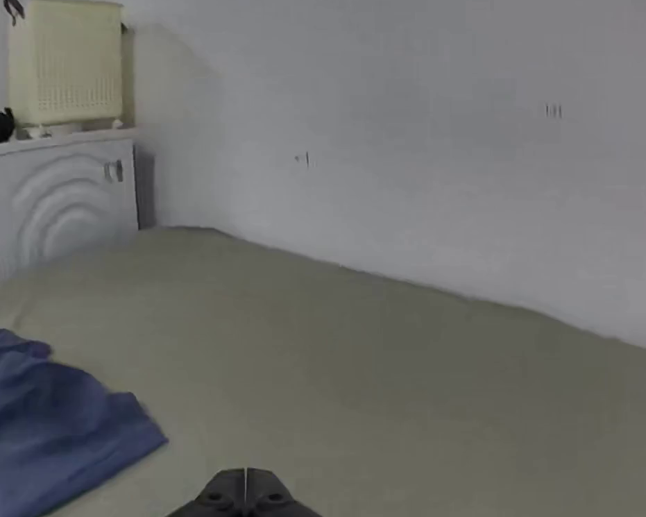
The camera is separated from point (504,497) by 34.3 centimetres.
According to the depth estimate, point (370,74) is 94.3 centimetres from the camera.
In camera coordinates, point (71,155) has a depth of 99.5 centimetres.
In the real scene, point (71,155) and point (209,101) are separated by 46.4 centimetres, point to point.
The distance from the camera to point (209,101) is 117.8 centimetres.
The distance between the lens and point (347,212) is 106.5 centimetres.
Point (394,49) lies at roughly 90.0 centimetres from the camera.
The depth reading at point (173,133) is 127.5 centimetres.
